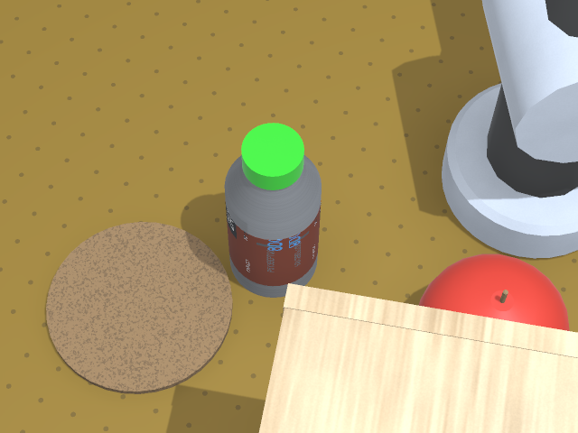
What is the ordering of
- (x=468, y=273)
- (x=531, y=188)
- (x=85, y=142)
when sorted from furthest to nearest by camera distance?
(x=85, y=142) → (x=531, y=188) → (x=468, y=273)

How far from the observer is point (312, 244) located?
0.666 m

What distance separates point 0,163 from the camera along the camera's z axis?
73.9 centimetres

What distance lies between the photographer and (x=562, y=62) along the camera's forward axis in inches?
22.68

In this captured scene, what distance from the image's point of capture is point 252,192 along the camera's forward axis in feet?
2.033

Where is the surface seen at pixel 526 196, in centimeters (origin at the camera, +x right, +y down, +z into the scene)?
(12.8, -1.1, 69.1)

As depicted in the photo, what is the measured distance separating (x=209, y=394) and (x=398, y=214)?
0.492 feet

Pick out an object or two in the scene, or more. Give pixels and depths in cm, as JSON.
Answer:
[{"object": "bottle", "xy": [273, 211], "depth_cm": 62.3}]

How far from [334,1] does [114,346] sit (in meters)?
0.263

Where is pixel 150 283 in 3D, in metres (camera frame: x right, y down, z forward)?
(-0.076, 0.037, 0.699)

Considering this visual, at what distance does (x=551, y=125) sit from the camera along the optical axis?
599mm

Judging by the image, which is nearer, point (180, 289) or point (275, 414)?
point (275, 414)

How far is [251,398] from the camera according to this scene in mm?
672

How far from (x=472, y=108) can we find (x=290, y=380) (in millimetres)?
280

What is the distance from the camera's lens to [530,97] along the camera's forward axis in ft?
1.915

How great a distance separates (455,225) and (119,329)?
196mm

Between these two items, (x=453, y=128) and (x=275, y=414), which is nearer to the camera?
(x=275, y=414)

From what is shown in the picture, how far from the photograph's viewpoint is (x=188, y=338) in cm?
68.4
